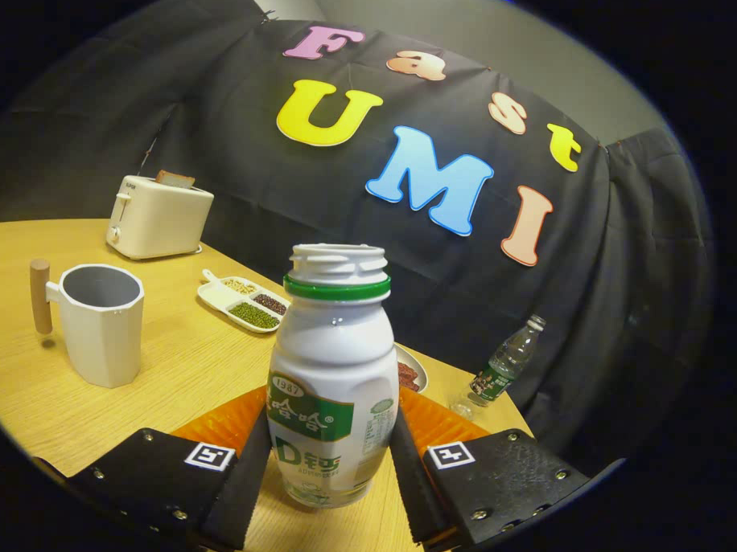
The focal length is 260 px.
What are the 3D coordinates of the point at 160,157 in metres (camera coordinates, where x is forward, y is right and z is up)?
(0.727, -0.830, 0.581)

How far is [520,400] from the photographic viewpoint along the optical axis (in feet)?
2.58

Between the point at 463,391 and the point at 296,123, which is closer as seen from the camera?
the point at 463,391

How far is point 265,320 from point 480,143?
899mm

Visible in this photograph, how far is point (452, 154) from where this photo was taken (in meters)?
0.75

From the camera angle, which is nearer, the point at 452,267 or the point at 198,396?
the point at 198,396

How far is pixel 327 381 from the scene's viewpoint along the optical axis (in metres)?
0.08

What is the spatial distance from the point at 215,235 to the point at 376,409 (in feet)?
2.88

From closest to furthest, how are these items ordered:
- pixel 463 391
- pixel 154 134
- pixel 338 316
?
pixel 338 316 < pixel 463 391 < pixel 154 134

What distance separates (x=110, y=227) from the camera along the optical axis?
323 mm

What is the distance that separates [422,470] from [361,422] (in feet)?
0.11

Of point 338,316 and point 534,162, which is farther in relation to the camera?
point 534,162

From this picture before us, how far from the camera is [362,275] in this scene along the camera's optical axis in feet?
0.28

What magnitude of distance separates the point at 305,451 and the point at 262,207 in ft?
2.67

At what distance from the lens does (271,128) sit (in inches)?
28.74

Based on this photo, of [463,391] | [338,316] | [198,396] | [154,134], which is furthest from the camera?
[154,134]

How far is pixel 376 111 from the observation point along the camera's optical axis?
72.9 cm

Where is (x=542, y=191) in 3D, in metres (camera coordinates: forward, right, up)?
(0.762, 0.647, 0.350)

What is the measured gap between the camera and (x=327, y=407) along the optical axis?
82 millimetres

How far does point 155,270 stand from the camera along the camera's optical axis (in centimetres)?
40.4

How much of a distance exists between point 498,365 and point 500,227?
582mm

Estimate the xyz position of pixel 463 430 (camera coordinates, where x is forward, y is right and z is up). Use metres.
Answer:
(0.090, 0.043, -0.075)

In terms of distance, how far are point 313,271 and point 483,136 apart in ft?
3.17
